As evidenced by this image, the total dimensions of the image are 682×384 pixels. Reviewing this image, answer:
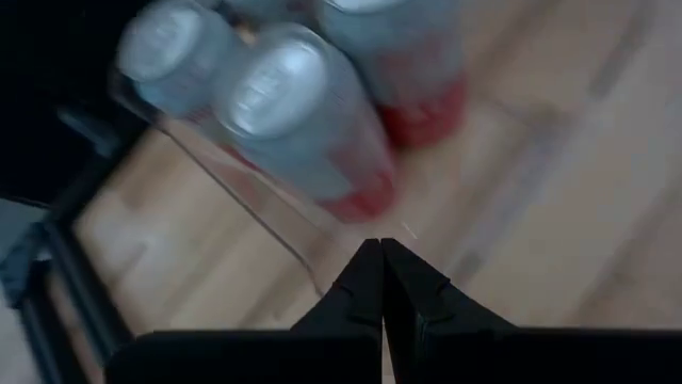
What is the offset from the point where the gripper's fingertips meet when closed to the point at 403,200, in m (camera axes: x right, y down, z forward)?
(0.030, -0.016, 0.125)

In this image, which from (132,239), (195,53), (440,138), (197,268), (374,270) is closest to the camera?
(374,270)

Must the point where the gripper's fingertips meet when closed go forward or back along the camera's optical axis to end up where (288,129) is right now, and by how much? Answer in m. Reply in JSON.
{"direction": "forward", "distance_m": 0.030}

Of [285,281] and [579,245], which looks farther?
[285,281]

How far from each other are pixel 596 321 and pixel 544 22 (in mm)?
199

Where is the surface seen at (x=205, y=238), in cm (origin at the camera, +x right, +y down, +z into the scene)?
(-11.1, 3.5, 27.6)

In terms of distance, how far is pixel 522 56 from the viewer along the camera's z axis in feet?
0.788

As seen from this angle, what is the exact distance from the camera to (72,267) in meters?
0.299

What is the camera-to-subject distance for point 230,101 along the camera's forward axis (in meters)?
0.146

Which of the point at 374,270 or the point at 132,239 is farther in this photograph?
the point at 132,239

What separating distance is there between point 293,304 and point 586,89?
0.239 meters

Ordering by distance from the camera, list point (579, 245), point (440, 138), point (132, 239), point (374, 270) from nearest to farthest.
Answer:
point (374, 270)
point (579, 245)
point (440, 138)
point (132, 239)

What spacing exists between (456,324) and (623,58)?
0.828 feet

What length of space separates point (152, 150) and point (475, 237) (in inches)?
11.51

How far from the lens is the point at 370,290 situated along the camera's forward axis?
0.234ft

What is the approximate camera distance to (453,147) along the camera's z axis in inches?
9.26

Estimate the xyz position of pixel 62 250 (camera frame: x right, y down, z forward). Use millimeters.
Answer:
(-255, 50, 310)

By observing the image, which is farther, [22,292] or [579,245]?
[22,292]

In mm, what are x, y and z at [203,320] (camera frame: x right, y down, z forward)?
(-104, 93, 254)

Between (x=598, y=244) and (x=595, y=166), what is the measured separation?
0.154 feet

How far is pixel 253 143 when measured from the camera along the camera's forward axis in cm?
14.4

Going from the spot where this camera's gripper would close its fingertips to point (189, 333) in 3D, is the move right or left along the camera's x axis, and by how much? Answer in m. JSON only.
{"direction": "left", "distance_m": 0.026}

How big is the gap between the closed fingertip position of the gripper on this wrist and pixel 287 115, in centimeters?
6.8

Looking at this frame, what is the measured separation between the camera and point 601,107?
0.213m

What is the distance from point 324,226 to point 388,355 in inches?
3.68

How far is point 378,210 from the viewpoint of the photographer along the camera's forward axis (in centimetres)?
23.0

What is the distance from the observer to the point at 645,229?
0.613ft
